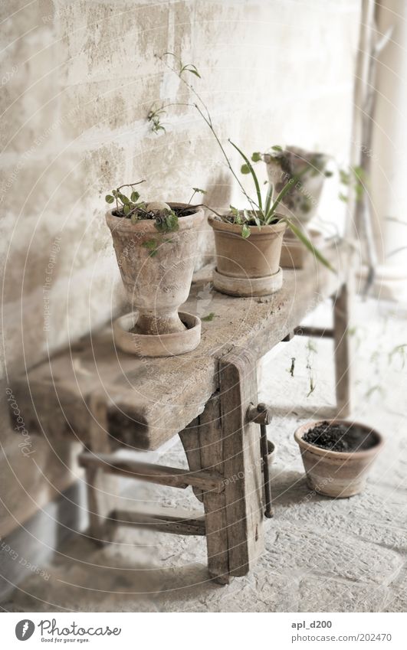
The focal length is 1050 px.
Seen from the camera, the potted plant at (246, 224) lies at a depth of 3.21 m.
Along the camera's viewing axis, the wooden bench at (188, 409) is 2.86 m out.
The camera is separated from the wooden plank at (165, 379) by 2.86 m.
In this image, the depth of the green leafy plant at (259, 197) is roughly 3.23 m.
